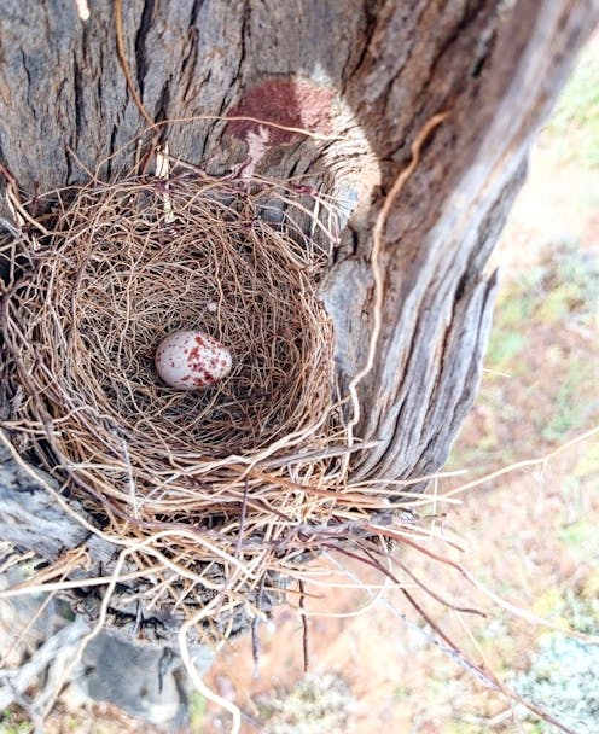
What distance separates the white egg with red spots at <192, 360> from the camera, in metres?
Answer: Roughly 0.298 m.
Give the 3D distance separating the spot at pixel <62, 51> and the white egg with red spots at <192, 360>. Use metres.
Answer: Roughly 0.098 m.
Straight-line distance, the spot at pixel <48, 255> to the spot at pixel <281, 559>, in metres?
Answer: Roughly 0.106 m.
Tell me how far into the scene the spot at pixel <281, 559> sits, measured from the camera. Use metres.
Answer: Roughly 0.258 m.
Please tell me the depth of the spot at pixel <331, 181> as seen from the camera. Use metres.
Answer: Roughly 0.275 m.
